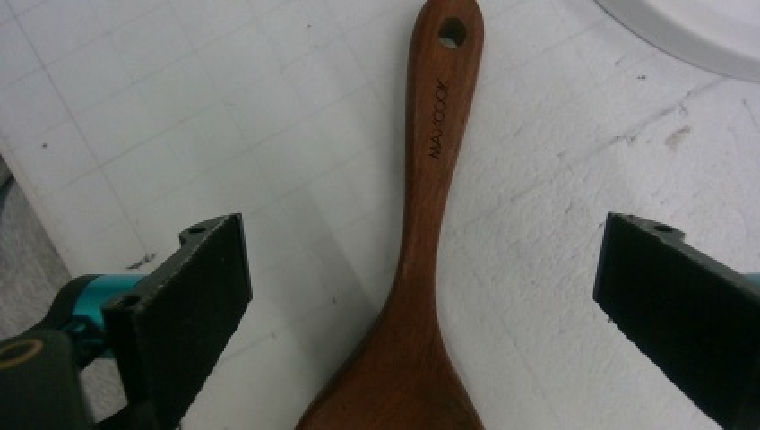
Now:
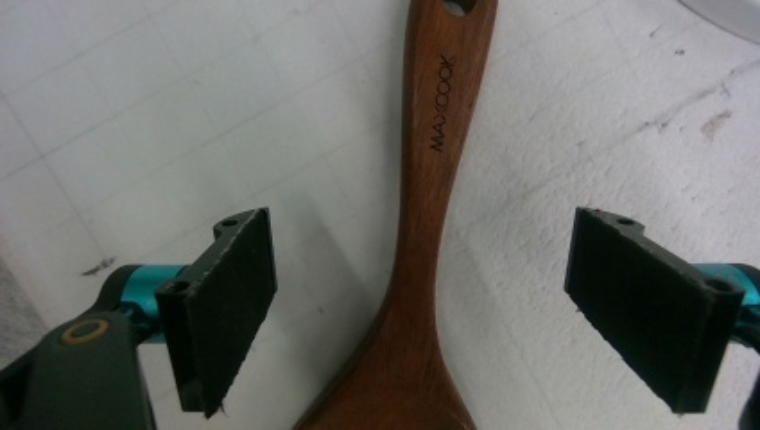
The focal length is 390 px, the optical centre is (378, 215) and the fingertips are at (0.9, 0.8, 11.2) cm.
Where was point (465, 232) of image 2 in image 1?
[461, 231]
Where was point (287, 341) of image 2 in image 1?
[304, 329]
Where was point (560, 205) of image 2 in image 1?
[544, 208]
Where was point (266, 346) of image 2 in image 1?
[283, 334]
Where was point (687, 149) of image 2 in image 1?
[654, 159]
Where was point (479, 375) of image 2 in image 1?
[477, 362]
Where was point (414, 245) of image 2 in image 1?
[416, 239]
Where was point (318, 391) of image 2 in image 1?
[332, 372]
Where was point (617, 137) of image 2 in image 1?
[592, 149]
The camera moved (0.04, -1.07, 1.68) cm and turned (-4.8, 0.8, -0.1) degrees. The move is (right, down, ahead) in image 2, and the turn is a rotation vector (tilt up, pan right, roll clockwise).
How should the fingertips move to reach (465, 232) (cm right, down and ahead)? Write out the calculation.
In image 1: (461, 231)
Lens distortion: small
Corrected for the turn = (461, 231) rotated by (4.8, -0.8, 0.1) degrees = (455, 198)
Shift in y = 198 - 232 = -34 px
Pixels from centre = 198 - 215 = -17 px
Depth = (focal length × move down - pixels from centre × move ahead) / shift = (390 × (-1.07) - (-17) × 1.68) / (-34) = (-417.3 - (-28.56)) / (-34) = -388.74 / (-34) = 11.4 cm
Right of the camera = (x - centre x) × depth / focal length = (465 - 378) × 11.4 / 390 = 2.5 cm
Down from the camera = (y - centre y) × depth / focal length = (232 - 215) × 11.4 / 390 = 0.5 cm
Offset = (right, down, depth) - fingertips = (2.5, 0.5, 11.4) - (0.9, 0.8, 11.2) = (1.6, -0.3, 0.2) cm
Would the fingertips close on that exact spot? yes
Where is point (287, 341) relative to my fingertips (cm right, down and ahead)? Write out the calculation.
In image 1: (304, 329)
Lens distortion: small
Corrected for the turn = (304, 329) rotated by (4.8, -0.8, 0.1) degrees = (300, 294)
Shift in y = 294 - 341 = -47 px
Pixels from centre = 294 - 215 = 79 px
Depth = (focal length × move down - pixels from centre × move ahead) / shift = (390 × (-1.07) - 79 × 1.68) / (-47) = (-417.3 - 132.72) / (-47) = -550.02 / (-47) = 11.7 cm
Right of the camera = (x - centre x) × depth / focal length = (287 - 378) × 11.7 / 390 = -2.7 cm
Down from the camera = (y - centre y) × depth / focal length = (341 - 215) × 11.7 / 390 = 3.8 cm
Offset = (right, down, depth) - fingertips = (-2.7, 3.8, 11.7) - (0.9, 0.8, 11.2) = (-3.6, 3.0, 0.5) cm
Would the fingertips close on that exact spot? no
